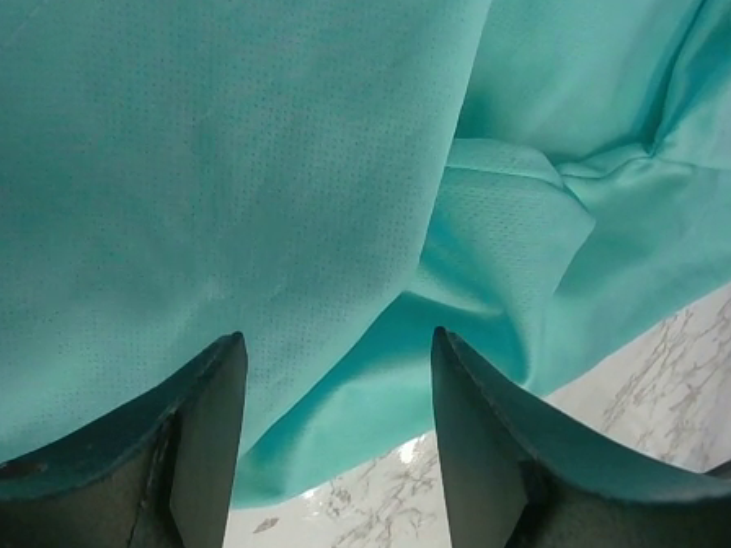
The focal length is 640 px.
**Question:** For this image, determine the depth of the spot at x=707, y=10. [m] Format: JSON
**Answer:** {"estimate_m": 0.228}

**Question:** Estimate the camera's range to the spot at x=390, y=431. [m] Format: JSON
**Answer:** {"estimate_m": 0.229}

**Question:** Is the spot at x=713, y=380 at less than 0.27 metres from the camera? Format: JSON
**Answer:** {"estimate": false}

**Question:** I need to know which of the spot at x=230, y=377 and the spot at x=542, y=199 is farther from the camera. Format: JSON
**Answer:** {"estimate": "spot at x=542, y=199"}

